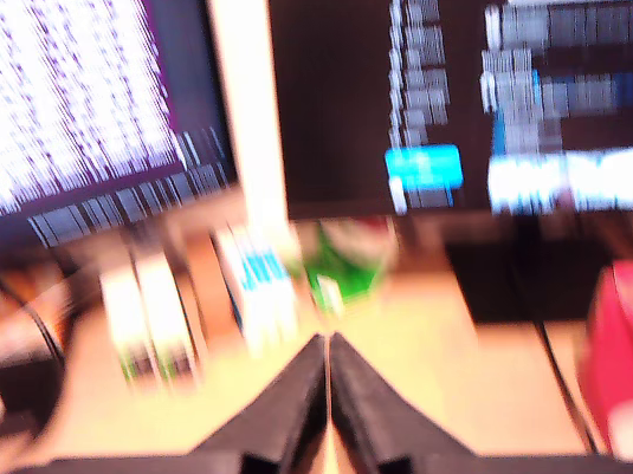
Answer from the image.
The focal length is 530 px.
### Depth to point x=581, y=259, please.
0.624 meters

### Estimate the real-world distance between point x=276, y=382 and point x=402, y=84.
0.396 meters

### depth of point x=362, y=141
0.483 meters

### What's the camera depth reading for point x=402, y=84?
0.458 meters

### In three-dimensional space, how far apart are point x=362, y=141 and point x=251, y=171?
0.158 meters

